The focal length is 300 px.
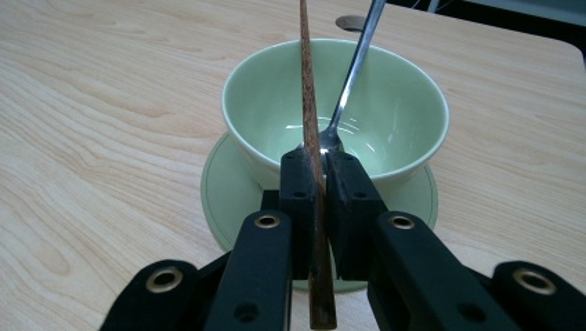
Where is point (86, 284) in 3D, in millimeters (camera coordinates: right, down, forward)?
(-112, 65, 161)

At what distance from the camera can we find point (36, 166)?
215 mm

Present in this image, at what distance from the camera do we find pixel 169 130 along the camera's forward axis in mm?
242

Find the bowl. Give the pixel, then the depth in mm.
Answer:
(386, 104), 203 mm

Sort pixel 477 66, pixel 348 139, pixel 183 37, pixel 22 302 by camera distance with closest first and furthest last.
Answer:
pixel 22 302 < pixel 348 139 < pixel 477 66 < pixel 183 37

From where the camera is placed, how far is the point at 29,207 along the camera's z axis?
0.631 feet

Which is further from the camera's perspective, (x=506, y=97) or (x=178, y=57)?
(x=178, y=57)

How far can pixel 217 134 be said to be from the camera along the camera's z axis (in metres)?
0.240

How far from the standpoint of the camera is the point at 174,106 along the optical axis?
262 mm

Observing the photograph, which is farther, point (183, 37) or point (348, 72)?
point (183, 37)

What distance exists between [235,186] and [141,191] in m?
0.064

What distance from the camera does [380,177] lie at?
4.76 inches

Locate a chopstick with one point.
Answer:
(308, 104)

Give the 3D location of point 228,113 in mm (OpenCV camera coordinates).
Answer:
(-32, -26, 153)

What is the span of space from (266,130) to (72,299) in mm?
145

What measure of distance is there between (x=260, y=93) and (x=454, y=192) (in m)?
0.148

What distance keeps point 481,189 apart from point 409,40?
0.709 feet

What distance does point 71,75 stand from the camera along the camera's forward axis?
0.292 m

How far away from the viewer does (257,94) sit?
0.633 feet
